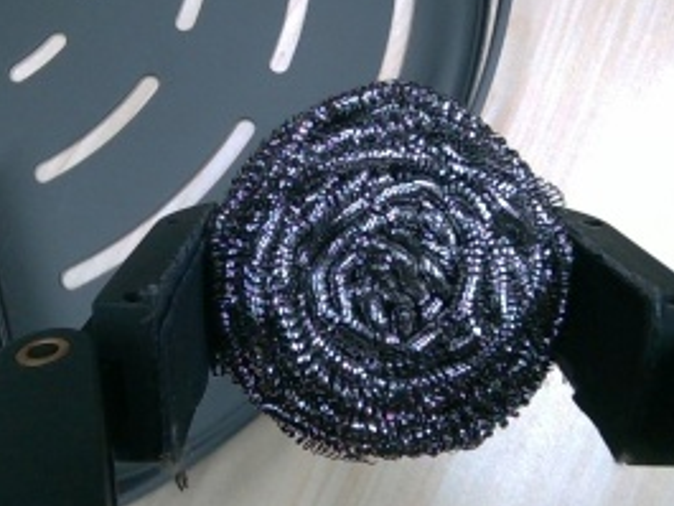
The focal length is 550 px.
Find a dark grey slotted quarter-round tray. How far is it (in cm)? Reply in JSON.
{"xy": [1, 227], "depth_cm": 19.8}
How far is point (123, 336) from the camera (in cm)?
6.8
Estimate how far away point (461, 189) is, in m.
0.083
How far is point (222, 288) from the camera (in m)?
0.086
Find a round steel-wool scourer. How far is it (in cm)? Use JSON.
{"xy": [390, 240], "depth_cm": 8.1}
